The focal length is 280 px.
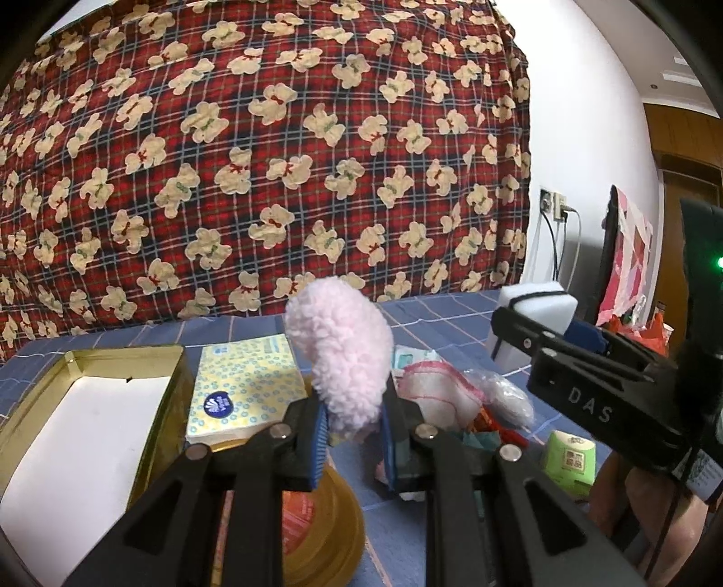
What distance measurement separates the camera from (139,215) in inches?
12.37

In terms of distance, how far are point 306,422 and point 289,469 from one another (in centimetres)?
1.9

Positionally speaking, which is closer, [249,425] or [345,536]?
[345,536]

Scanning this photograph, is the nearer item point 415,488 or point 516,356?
point 415,488

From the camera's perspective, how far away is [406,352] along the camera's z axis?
0.898ft

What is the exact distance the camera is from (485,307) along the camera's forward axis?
52.7cm

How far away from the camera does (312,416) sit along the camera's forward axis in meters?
0.085

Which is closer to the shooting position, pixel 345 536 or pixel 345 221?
pixel 345 536

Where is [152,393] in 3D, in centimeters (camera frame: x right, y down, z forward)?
(-21.5, 9.2, 22.9)

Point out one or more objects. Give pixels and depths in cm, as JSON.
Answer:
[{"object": "pink fluffy puff", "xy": [343, 356], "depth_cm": 9.7}, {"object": "gold tin", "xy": [173, 385], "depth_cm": 19.5}]

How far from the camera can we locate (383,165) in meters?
0.455

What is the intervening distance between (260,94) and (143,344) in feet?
1.401

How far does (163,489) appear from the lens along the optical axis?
4.6cm

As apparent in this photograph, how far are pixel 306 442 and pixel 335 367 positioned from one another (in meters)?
0.029

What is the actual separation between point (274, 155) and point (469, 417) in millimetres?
427

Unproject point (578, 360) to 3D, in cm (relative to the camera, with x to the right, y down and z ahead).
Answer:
(9.2, 2.1, 8.4)

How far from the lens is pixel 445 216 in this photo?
0.520m

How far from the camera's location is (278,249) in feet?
1.433
